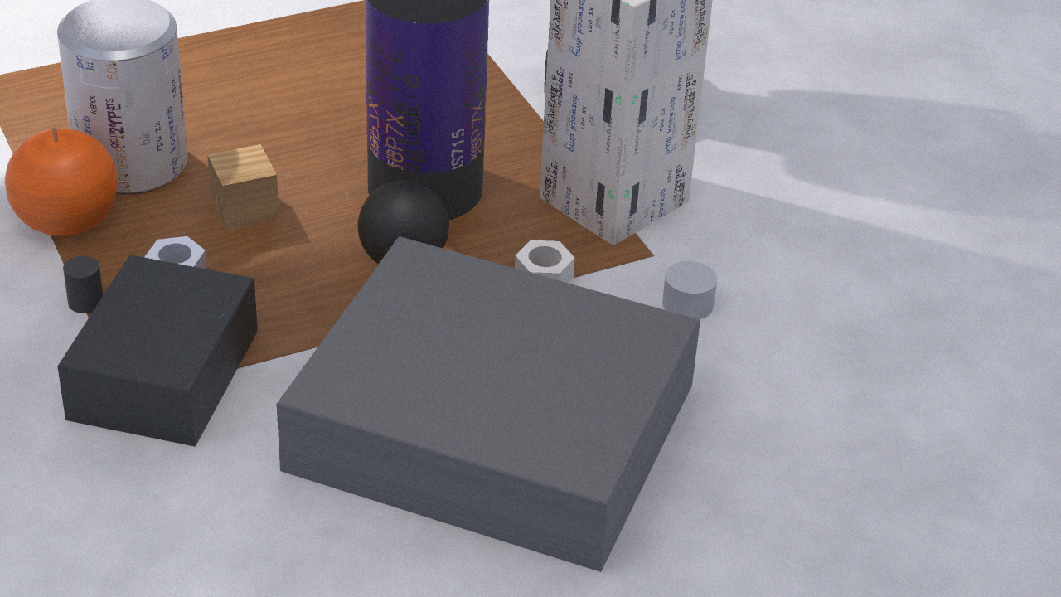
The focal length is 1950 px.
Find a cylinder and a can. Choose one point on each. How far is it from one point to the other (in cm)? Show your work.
Cylinder: pixel (690, 289), depth ≈ 118.7 cm
Can: pixel (127, 88), depth ≈ 121.5 cm
Offset in the image plane ≈ 37.0 cm
Depth offset = 121.5 - 118.7 = 2.8 cm
Distance = √(offset in the image plane² + depth offset²) = √(37.0² + 2.8²) = 37.1 cm
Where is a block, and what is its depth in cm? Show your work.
Pixel: (243, 186)
Edge pixels: (236, 149), (251, 224)
Size in pixels = √((251 - 236)² + (224 - 149)²) = 76 px
Actual size ≈ 4.9 cm
Distance from the camera = focal length × actual size / size in pixels = 1950 × 4.9 / 76 = 125.7 cm
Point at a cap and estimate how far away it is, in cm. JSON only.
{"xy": [83, 283], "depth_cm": 116.4}
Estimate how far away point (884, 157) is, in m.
1.341
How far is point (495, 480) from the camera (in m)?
1.021
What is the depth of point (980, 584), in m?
1.040
